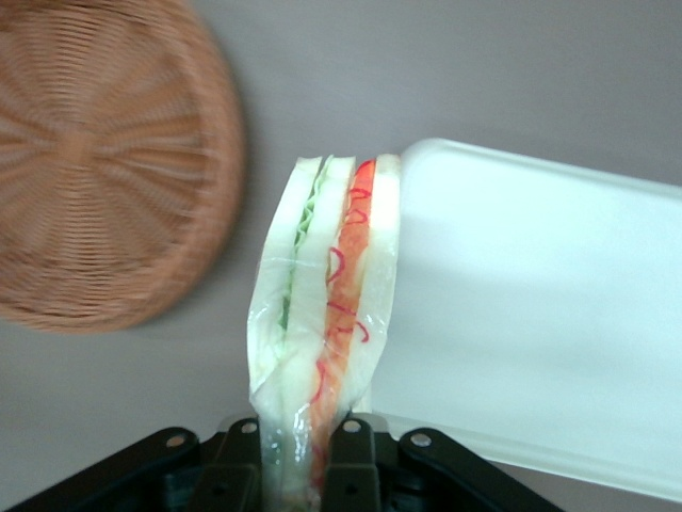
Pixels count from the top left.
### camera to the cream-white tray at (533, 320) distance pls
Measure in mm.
353 mm

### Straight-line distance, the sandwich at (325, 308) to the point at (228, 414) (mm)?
315 mm

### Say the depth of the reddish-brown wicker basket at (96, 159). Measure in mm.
345 mm

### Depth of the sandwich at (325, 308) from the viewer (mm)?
131 mm

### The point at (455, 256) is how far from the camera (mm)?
349 mm

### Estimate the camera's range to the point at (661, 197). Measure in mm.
326 mm

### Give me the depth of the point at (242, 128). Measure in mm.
340 mm

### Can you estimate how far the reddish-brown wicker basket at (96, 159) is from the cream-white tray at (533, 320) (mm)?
395 mm

